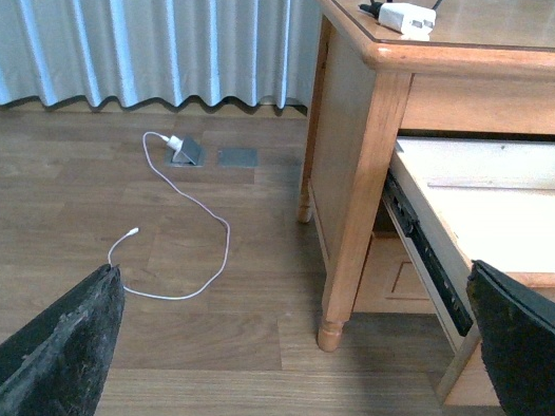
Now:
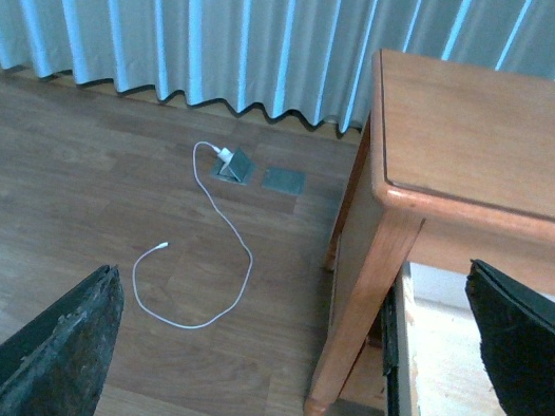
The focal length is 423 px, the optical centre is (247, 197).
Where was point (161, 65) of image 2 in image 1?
[90, 71]
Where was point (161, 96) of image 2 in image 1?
[94, 102]
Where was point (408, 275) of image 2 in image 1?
[402, 151]
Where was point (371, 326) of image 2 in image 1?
[376, 216]
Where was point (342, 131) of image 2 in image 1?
[281, 107]
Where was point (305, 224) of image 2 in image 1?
[269, 189]
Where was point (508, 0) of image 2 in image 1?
out of view
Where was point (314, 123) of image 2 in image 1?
[253, 103]
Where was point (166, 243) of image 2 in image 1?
[136, 229]
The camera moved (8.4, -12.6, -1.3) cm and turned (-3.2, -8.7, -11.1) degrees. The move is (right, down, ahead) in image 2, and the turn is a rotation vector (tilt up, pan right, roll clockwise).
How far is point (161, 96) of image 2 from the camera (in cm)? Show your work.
Same point in image 1: (94, 102)
Lens distortion: small
Corrected for the turn = (94, 102) rotated by (3.2, 8.7, 11.1) degrees = (184, 60)
Disparity in y = 60 - 96 = -36 px
Pixels from centre = 60 - 197 = -137 px
Depth = (focal length · move down - pixels from centre · move ahead) / disparity = (423 · (-12.6) - (-137) · (-1.3)) / (-36) = (-5329.8 - 178.1) / (-36) = -5507.9 / (-36) = 153.0 cm
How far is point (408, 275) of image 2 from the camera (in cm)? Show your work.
Same point in image 1: (402, 151)
Lens distortion: small
Corrected for the turn = (402, 151) rotated by (3.2, 8.7, 11.1) degrees = (490, 163)
Disparity in y = 163 - 275 = -112 px
Pixels from centre = 163 - 197 = -34 px
Depth = (focal length · move down - pixels from centre · move ahead) / disparity = (423 · (-12.6) - (-34) · (-1.3)) / (-112) = (-5329.8 - 44.2) / (-112) = -5374 / (-112) = 48.0 cm
